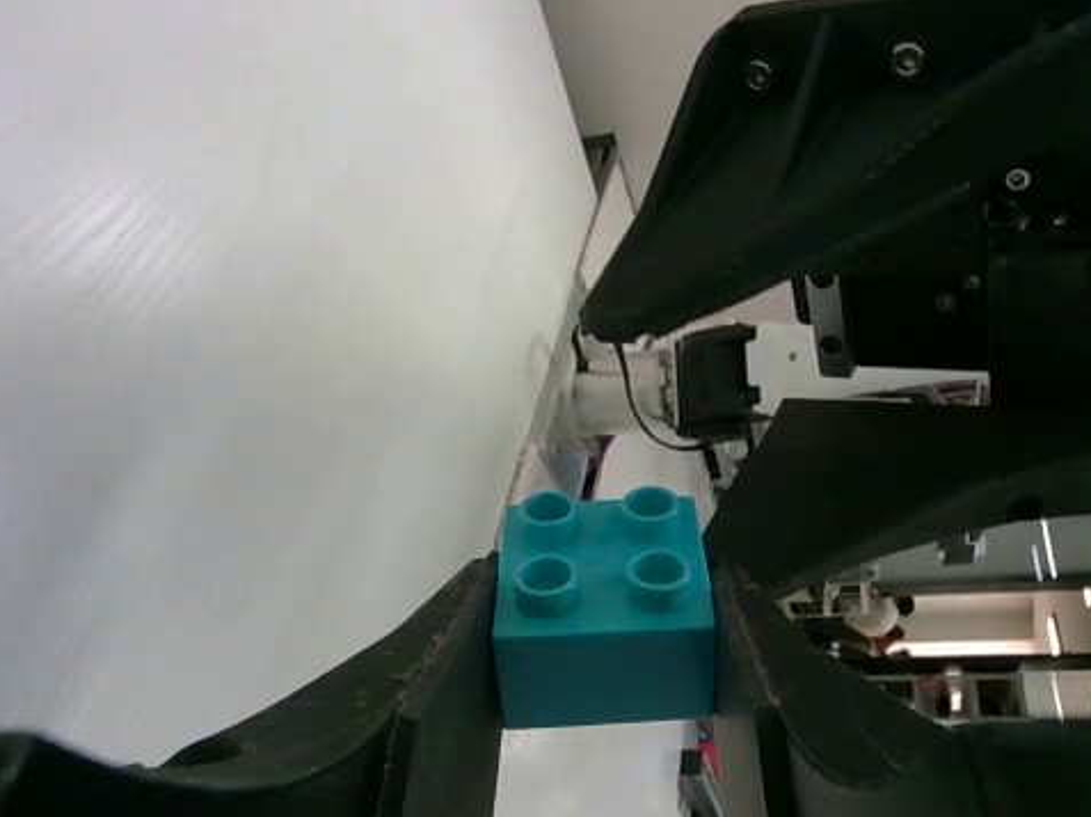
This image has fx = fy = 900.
gripper aperture needed for the teal brick? Roughly is fine.
~3cm
distance camera the teal brick
Roughly is fine.
~13cm
